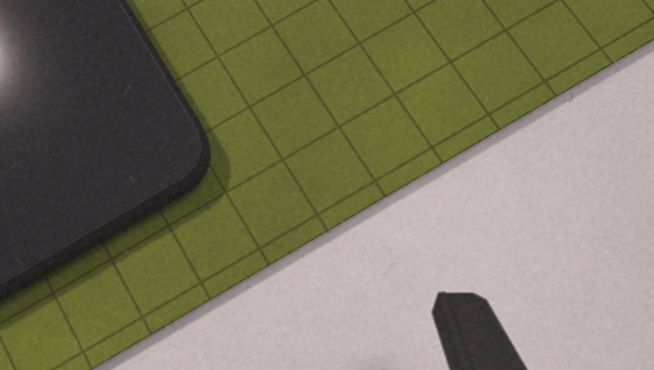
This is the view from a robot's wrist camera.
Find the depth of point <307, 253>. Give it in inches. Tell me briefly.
The distance from the camera to point <307, 253> is 5.7in.

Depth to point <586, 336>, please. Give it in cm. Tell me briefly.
Point <586, 336> lies at roughly 14.6cm from the camera.

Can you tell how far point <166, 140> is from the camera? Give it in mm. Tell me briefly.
Point <166, 140> sits 139mm from the camera.

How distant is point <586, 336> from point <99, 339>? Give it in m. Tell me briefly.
Measured in 3D, the distance from point <99, 339> to point <586, 336> is 0.106m.

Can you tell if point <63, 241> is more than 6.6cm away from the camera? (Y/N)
Y.

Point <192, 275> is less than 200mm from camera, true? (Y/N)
Y.

